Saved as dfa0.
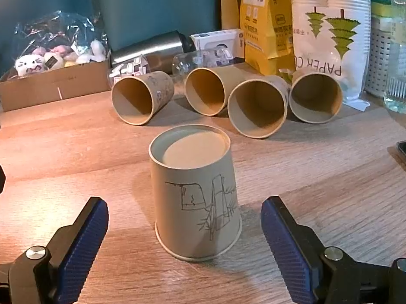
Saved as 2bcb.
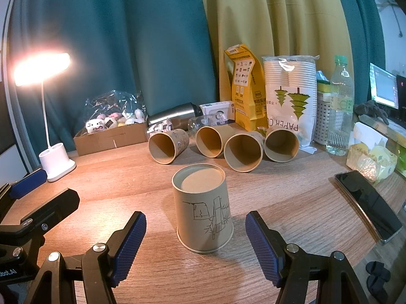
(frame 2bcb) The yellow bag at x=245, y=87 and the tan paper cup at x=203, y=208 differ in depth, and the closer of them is the tan paper cup.
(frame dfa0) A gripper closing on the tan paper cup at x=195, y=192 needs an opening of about 5.4 centimeters.
